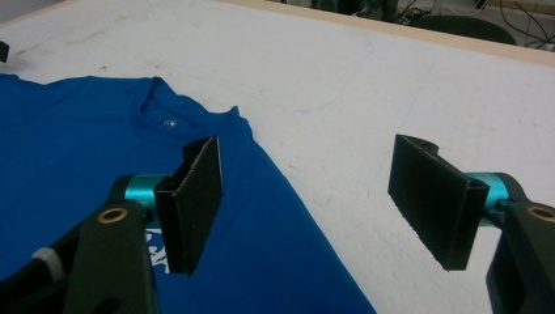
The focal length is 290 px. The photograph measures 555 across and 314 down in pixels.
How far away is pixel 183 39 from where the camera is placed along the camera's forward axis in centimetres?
41.3

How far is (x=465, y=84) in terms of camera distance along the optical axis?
0.967 feet

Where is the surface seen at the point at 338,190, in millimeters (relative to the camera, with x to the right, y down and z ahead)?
(47, 26, 217)

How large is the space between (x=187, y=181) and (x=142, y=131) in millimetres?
224

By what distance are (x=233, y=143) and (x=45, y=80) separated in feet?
0.988

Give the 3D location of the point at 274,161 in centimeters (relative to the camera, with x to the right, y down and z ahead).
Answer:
(-0.2, 0.4, 24.1)

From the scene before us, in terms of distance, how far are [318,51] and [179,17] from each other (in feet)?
0.863

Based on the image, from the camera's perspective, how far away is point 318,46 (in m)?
0.370

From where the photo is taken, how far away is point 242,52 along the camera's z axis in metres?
0.374

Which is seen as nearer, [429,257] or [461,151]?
[429,257]

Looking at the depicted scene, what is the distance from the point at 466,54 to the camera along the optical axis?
33.3 centimetres

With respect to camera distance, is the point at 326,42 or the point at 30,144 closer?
the point at 30,144

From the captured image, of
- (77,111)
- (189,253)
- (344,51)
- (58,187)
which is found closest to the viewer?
(189,253)

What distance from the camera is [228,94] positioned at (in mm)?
310

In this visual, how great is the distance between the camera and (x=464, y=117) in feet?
0.855

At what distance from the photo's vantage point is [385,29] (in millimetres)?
391

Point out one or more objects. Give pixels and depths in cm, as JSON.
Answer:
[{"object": "T-shirt", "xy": [84, 149], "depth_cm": 26.2}]

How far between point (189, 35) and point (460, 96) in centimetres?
36.3
